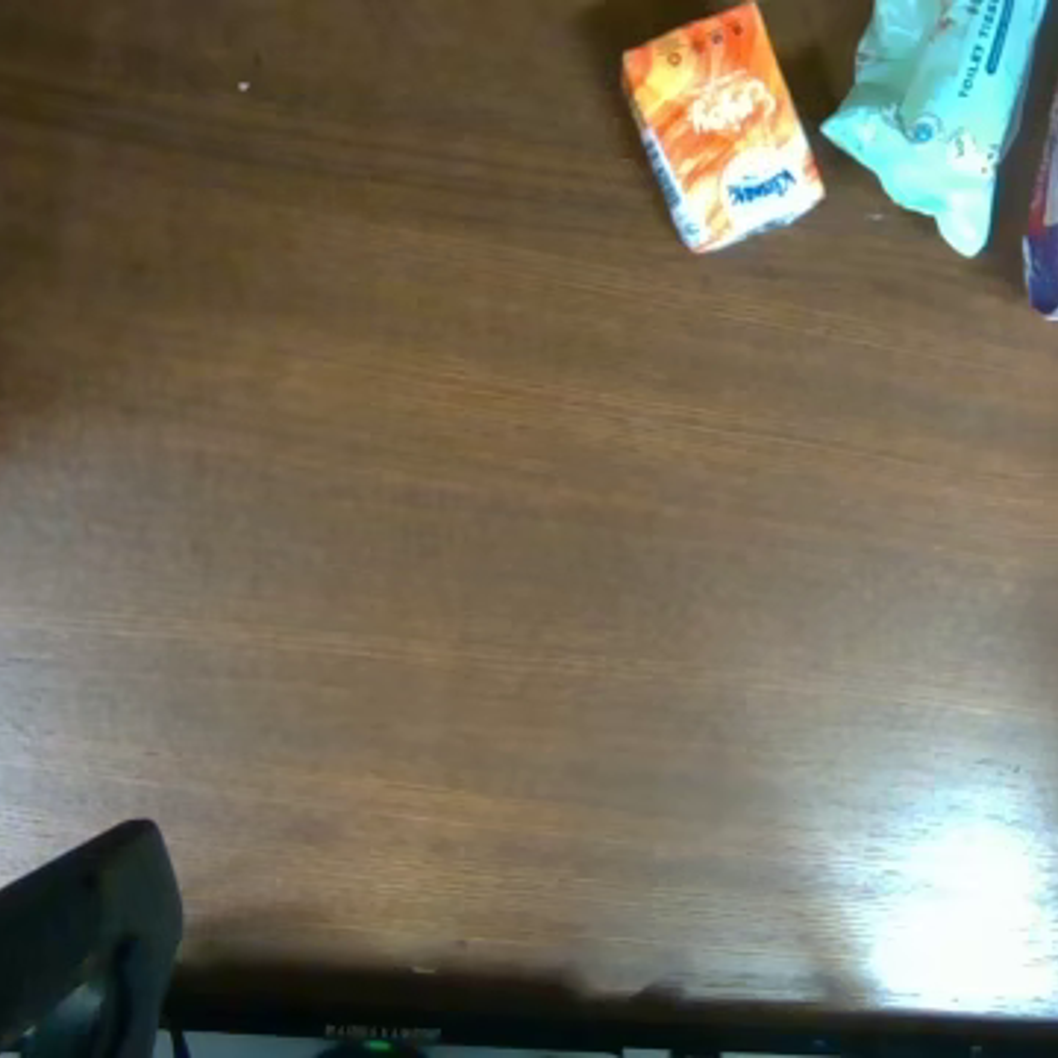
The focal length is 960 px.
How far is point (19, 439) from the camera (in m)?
0.347
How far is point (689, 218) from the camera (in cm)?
35.6
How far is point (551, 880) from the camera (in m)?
0.399
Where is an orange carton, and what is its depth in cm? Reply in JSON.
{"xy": [715, 113], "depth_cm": 34.6}
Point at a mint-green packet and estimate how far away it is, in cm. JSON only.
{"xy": [924, 121], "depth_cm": 34.1}
